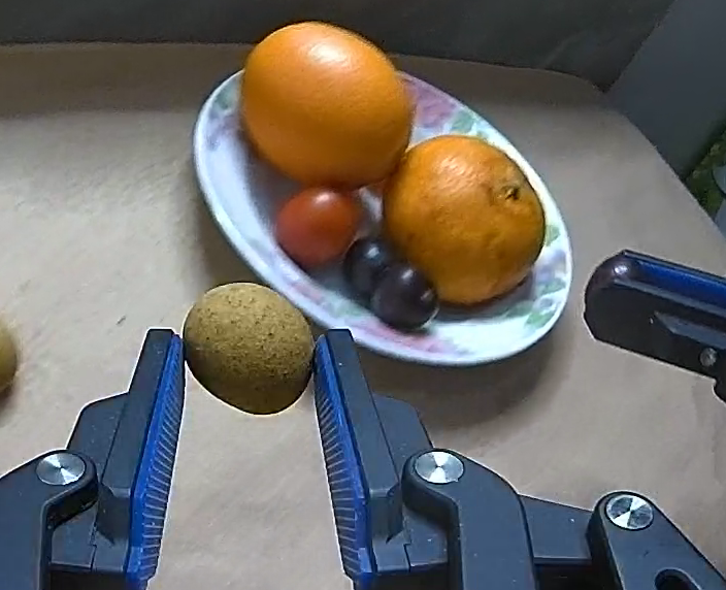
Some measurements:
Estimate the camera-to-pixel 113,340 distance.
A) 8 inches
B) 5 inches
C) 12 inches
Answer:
A)
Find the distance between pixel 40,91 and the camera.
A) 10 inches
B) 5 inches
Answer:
A)
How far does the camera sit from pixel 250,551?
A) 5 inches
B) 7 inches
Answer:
B)
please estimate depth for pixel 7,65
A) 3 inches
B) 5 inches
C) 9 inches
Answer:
C)
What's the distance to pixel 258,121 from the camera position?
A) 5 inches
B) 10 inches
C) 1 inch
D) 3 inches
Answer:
B)
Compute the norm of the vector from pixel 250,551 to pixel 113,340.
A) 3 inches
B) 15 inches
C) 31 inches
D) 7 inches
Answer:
A)
